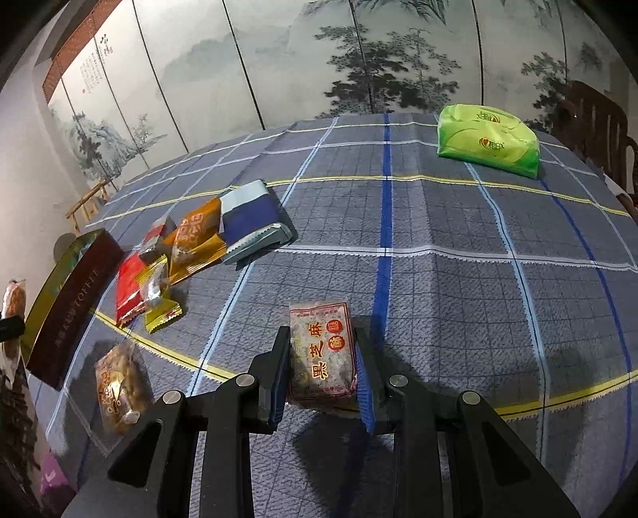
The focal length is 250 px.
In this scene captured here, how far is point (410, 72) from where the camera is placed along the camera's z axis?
0.661 meters

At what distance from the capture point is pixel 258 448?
100 millimetres

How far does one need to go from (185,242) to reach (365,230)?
15.4 centimetres

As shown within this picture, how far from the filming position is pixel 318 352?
0.106 metres

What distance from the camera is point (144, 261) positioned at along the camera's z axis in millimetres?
193

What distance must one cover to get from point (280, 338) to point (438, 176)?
22.8 centimetres

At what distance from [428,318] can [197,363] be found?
148 mm

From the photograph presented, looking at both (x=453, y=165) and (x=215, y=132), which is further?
(x=215, y=132)

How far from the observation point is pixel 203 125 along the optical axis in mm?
983

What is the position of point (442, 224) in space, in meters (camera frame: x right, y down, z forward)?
(0.099, -0.037, 0.179)

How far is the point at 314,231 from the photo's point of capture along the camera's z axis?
20.4 centimetres

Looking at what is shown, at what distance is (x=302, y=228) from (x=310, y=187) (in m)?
0.071

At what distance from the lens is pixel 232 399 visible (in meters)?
0.067

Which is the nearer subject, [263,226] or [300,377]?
[300,377]

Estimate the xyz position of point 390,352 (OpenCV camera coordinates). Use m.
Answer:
(0.038, 0.044, 0.123)

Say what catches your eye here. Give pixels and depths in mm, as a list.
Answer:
- bench (438, 247): 163 mm
- worktop (438, 279): 146 mm
- sesame bar (323, 354): 105 mm

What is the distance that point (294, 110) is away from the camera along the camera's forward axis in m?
0.884

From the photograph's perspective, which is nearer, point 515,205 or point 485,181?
point 515,205
